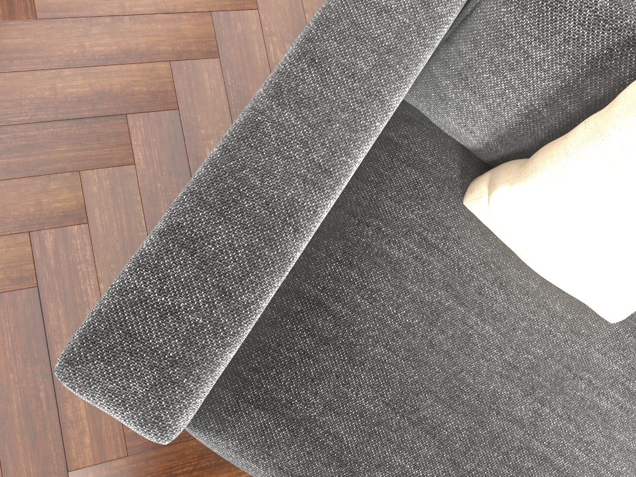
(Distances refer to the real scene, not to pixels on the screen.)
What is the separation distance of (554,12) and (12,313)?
1.30m

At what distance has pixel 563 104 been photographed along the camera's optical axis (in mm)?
1026

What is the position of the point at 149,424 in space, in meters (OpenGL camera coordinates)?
(-0.23, -0.24, -0.75)

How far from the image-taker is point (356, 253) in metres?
1.14

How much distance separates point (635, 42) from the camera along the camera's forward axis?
93 centimetres

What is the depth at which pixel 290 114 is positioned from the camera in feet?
2.79

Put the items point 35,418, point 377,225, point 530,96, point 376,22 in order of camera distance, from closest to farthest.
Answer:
point 376,22 → point 530,96 → point 377,225 → point 35,418

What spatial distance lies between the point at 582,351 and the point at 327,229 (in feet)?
2.13

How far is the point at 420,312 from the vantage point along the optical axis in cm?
115

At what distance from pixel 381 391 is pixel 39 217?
912 millimetres

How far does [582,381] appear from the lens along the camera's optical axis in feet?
4.06

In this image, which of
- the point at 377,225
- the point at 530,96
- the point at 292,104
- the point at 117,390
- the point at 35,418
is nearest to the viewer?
the point at 117,390

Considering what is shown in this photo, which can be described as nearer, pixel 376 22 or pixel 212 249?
pixel 212 249

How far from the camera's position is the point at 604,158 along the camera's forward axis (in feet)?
3.01

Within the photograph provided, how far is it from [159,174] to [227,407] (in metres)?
0.67

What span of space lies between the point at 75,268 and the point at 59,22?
0.63 m

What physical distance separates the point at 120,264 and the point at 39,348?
0.87 feet

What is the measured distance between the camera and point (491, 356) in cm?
118

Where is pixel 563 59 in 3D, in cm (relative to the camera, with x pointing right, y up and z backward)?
(43, 34, -97)

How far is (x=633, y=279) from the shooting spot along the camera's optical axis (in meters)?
1.13

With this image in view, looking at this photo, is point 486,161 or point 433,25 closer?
point 433,25

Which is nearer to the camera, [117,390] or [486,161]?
[117,390]

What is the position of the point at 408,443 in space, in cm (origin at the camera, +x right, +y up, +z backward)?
(18, -39, -111)
